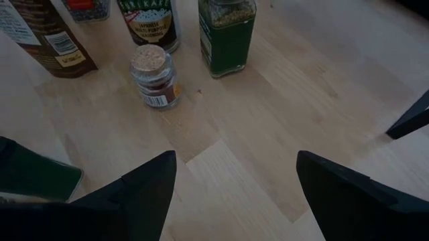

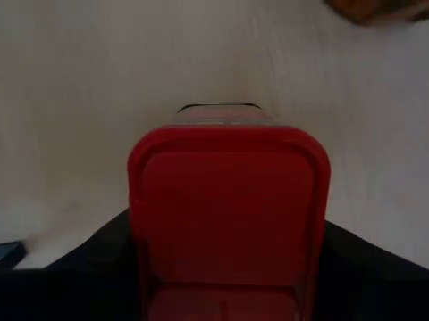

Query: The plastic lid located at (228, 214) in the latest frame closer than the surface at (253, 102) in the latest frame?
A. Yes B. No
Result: A
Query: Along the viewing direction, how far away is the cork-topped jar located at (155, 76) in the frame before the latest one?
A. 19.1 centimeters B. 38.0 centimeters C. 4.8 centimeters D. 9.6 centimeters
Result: A
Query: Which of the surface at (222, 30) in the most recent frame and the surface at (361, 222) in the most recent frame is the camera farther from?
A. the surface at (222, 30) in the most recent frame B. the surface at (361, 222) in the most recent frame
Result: B
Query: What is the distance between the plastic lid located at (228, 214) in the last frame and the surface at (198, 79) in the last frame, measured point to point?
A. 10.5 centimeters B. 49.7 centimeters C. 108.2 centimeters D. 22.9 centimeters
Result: A
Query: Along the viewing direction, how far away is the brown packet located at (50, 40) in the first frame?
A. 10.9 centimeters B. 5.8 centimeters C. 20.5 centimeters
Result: C
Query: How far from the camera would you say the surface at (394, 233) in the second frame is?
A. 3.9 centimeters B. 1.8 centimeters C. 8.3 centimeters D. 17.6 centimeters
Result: D
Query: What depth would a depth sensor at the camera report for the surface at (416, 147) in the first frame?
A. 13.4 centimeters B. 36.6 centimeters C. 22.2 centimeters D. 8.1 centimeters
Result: C
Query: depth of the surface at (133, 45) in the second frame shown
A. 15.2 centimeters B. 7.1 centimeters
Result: A
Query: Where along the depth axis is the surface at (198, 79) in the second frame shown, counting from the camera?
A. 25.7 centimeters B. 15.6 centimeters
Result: B
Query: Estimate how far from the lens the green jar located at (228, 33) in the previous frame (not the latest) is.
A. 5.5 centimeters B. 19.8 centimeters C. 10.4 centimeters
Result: B
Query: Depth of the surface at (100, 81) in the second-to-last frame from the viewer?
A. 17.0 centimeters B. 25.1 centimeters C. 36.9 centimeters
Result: B
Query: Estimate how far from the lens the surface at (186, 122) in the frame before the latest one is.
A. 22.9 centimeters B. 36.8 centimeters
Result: A
